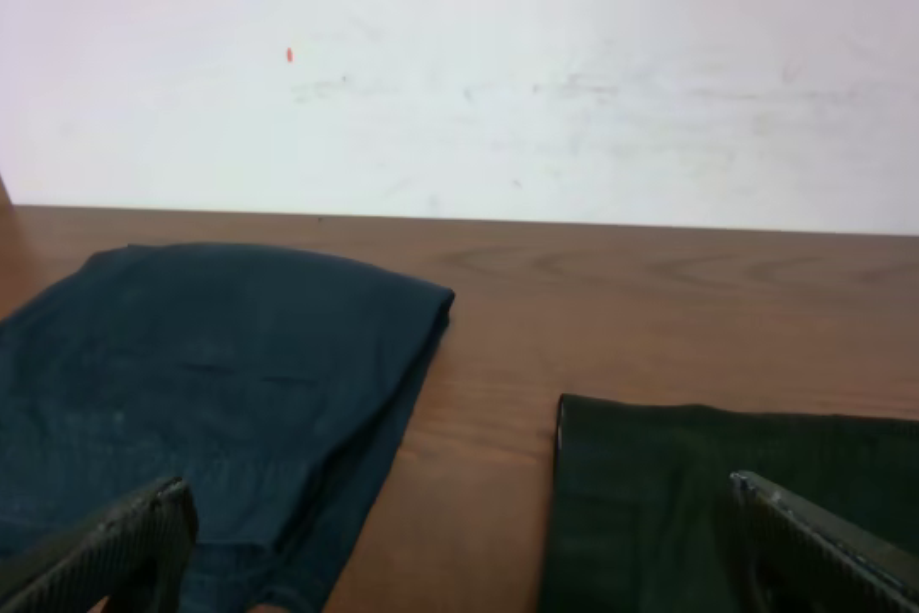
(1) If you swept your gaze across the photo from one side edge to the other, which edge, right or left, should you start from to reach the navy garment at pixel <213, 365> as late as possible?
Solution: right
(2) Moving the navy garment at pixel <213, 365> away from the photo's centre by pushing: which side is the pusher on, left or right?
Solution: right
